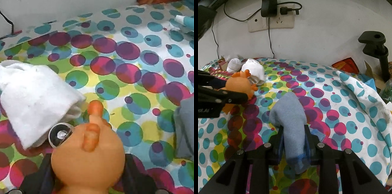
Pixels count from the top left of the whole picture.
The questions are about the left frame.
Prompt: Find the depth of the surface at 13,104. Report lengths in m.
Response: Somewhere near 0.135 m.

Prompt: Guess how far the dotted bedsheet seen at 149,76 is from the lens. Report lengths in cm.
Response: I'd estimate 20.2 cm.

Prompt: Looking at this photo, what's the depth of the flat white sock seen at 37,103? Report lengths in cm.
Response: I'd estimate 13.4 cm.

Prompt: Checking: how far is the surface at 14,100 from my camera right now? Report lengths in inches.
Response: Maybe 5.3 in.

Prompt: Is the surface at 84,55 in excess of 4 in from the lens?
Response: yes

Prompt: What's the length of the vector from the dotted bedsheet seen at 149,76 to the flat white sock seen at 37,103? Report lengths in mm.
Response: Around 127 mm, point to point.

